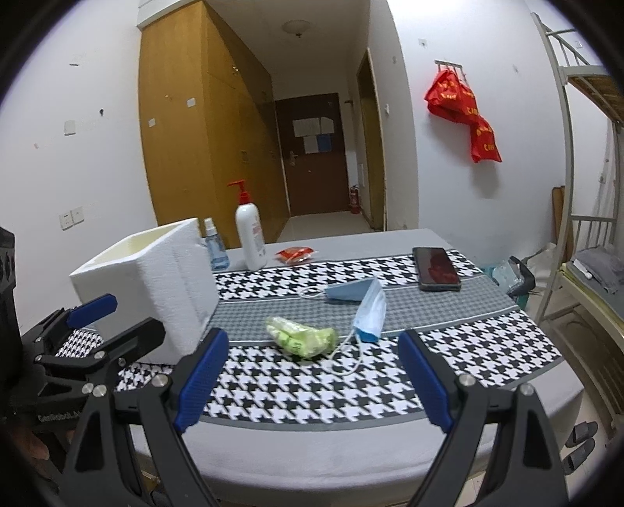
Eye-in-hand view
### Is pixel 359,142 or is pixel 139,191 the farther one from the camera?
Pixel 359,142

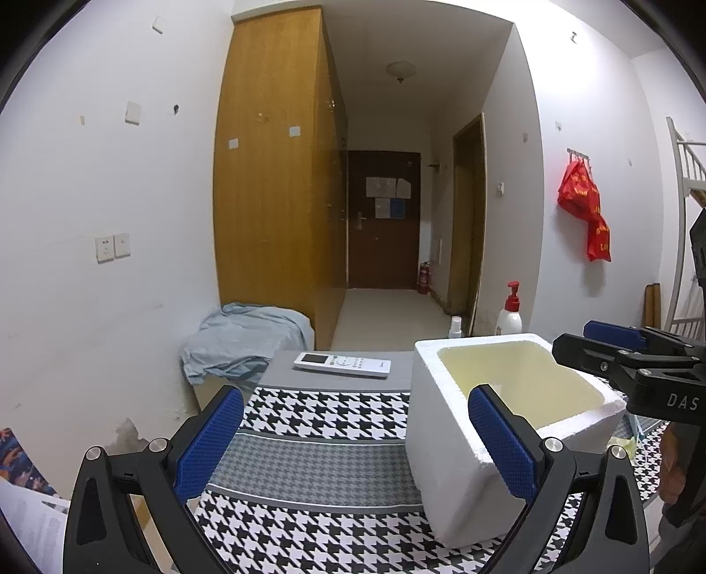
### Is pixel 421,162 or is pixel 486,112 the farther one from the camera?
Pixel 421,162

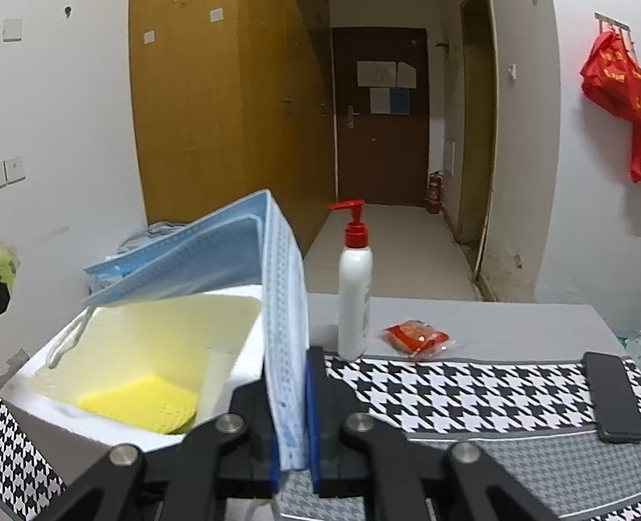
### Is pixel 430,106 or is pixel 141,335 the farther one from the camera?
Pixel 430,106

